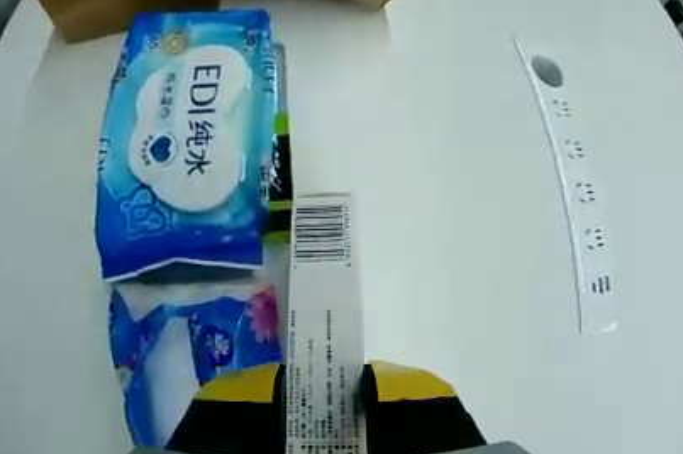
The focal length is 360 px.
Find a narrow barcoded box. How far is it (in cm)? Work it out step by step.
Location: (324, 326)
Edges: (288, 337), (363, 337)
Size in the image = 363 - 288 = 75 px
Actual size ≈ 2.6 cm
Distance from the camera = focal length · actual size / size in the image = 360 · 2.6 / 75 = 12.5 cm
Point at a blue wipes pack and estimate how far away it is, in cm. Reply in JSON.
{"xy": [185, 139], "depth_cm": 19.5}
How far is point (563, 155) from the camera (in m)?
0.264
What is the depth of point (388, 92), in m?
0.259
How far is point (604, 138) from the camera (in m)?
0.278
